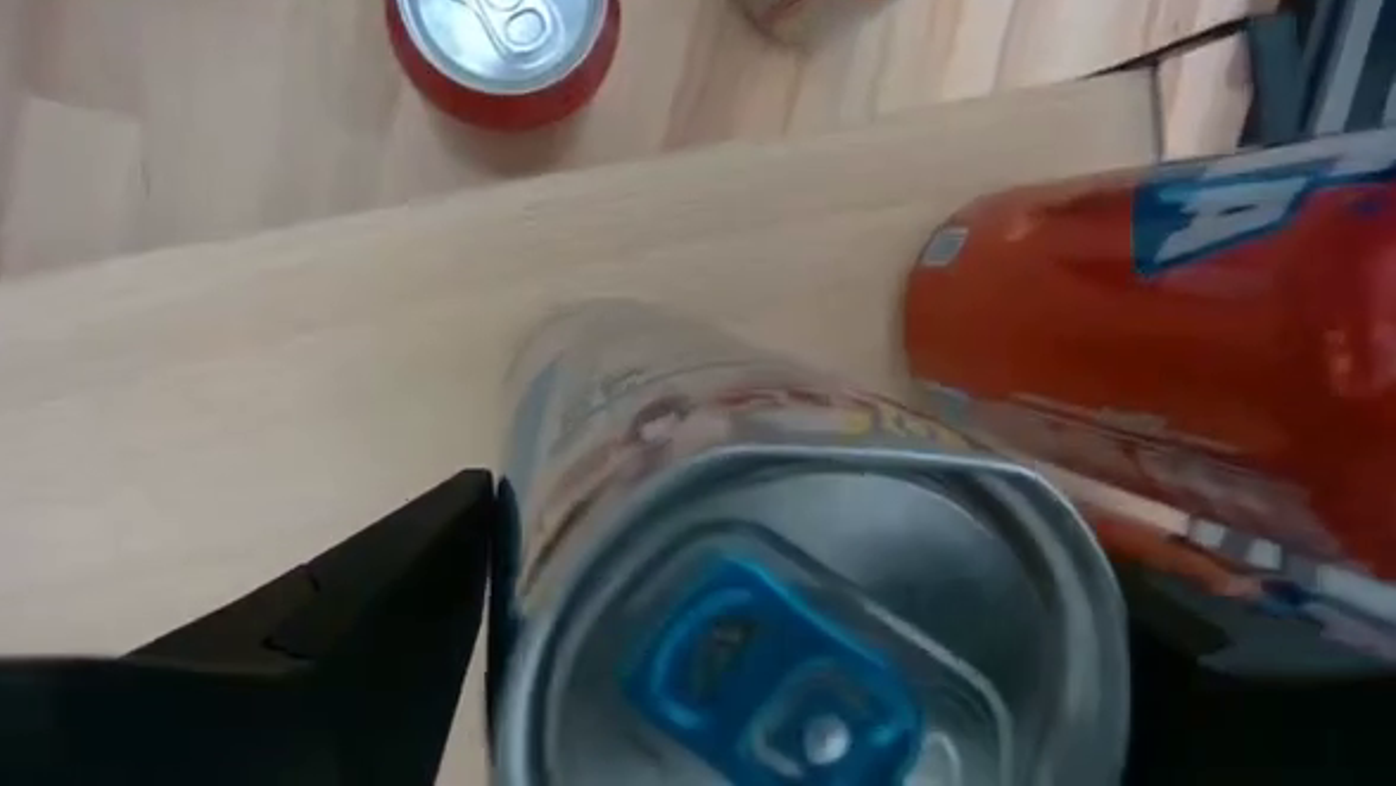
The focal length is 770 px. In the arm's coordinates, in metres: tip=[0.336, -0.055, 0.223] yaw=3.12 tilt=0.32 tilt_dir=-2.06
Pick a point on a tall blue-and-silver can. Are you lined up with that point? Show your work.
Tall blue-and-silver can: at (791, 585)
Where the gripper would land: (703, 493)
Gap right in the picture ≈ -0.005 m (measured in the arm's xy plane; from this camera angle, the point appears right of the landing spot)
Gap up in the picture ≈ 0.004 m
Picture right, in the arm's axes = (cos(yaw), sin(yaw)) = (cos(3.12), sin(3.12)) = (-1.000, 0.022)
Picture up, in the arm's axes = (-sin(yaw), cos(yaw)) = (-0.022, -1.000)
Move = gap right * picture right + gap up * picture up = -0.005 * (-1.000, 0.022) + 0.004 * (-0.022, -1.000) = (0.005, -0.004) m
New position = tip + move = (0.336, -0.055) + (0.005, -0.004) = (0.341, -0.059) m
Distance to move = sqrt(0.005^2 + (-0.004)^2) = 0.006 m
Lined up (within 0.02 m)? 0.006 < 0.02, so yes
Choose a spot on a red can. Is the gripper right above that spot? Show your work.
Red can: at (1159, 288)
Where the gripper would land: (703, 493)
Gap right in the picture ≈ 0.070 m
Gap up in the picture ≈ 0.029 m
Picture right, in the arm's axes = (cos(yaw), sin(yaw)) = (cos(3.12), sin(3.12)) = (-1.000, 0.022)
Picture up, in the arm's axes = (-sin(yaw), cos(yaw)) = (-0.022, -1.000)
Move = gap right * picture right + gap up * picture up = 0.070 * (-1.000, 0.022) + 0.029 * (-0.022, -1.000) = (-0.071, -0.027) m
New position = tip + move = (0.336, -0.055) + (-0.071, -0.027) = (0.265, -0.082) m
Distance to move = sqrt((-0.071)^2 + (-0.027)^2) = 0.076 m
Lined up (within 0.02 m)? 0.076 >= 0.02, so no
